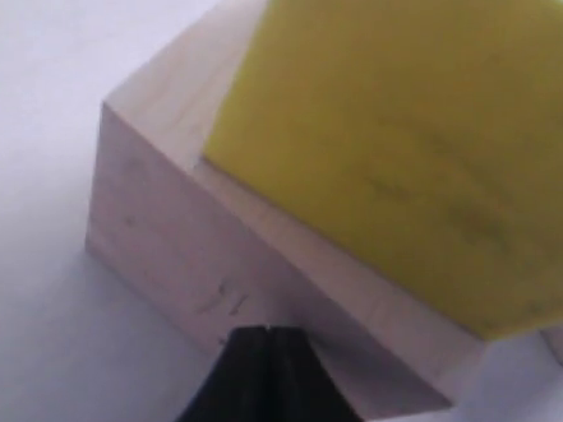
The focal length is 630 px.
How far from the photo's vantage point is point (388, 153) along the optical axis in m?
0.082

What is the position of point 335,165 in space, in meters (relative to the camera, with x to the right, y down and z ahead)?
(0.008, -0.007, 0.089)

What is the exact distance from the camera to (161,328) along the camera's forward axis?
0.170 meters

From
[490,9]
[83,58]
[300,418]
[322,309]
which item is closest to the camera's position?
[490,9]

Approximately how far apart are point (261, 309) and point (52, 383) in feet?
0.217

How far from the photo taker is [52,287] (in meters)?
0.164

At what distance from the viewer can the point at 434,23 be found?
0.213 feet

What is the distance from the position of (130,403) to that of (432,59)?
125 mm

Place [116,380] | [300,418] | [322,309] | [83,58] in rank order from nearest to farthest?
[300,418]
[322,309]
[116,380]
[83,58]

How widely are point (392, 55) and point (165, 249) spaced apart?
0.251 ft

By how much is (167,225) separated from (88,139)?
0.245 feet

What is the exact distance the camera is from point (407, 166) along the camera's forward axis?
0.269 ft

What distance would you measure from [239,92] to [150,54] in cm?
12.3

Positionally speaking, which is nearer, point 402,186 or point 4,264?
point 402,186

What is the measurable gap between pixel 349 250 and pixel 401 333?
16 mm

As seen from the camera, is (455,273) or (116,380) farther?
(116,380)

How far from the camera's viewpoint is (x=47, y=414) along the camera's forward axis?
0.502 ft

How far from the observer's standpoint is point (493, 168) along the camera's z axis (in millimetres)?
75

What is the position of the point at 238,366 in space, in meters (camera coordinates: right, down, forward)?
(-0.007, 0.024, 0.097)

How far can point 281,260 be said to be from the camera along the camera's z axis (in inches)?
4.07

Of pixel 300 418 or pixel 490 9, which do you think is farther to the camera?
pixel 300 418

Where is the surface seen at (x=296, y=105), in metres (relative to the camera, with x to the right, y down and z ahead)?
(0.002, -0.014, 0.084)

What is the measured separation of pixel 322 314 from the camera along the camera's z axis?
108mm
